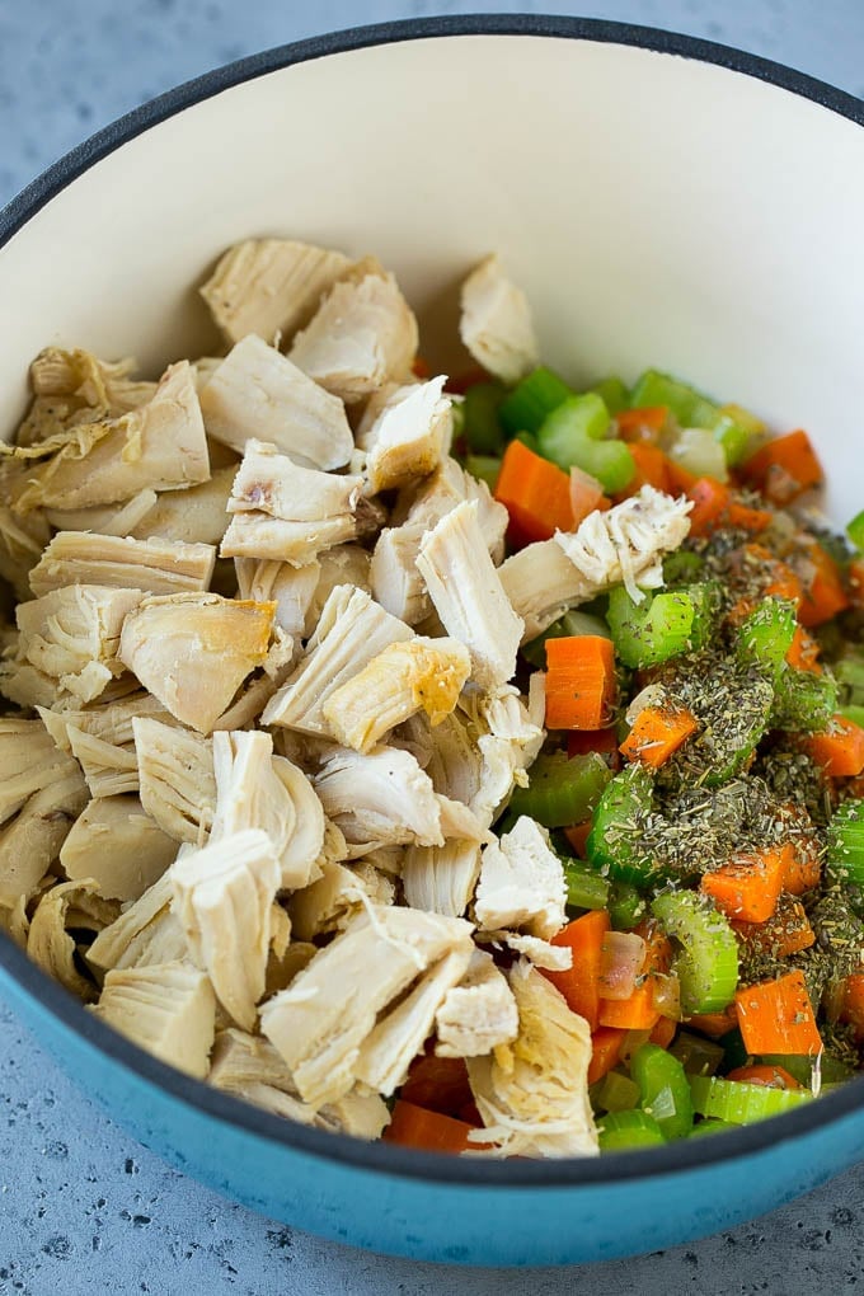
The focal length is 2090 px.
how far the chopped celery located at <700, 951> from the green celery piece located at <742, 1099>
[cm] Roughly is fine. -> Looks like 3 cm.
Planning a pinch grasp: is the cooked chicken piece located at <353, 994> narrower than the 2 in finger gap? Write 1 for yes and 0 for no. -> 1
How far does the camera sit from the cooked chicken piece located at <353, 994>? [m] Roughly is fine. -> About 0.37 m from the camera.
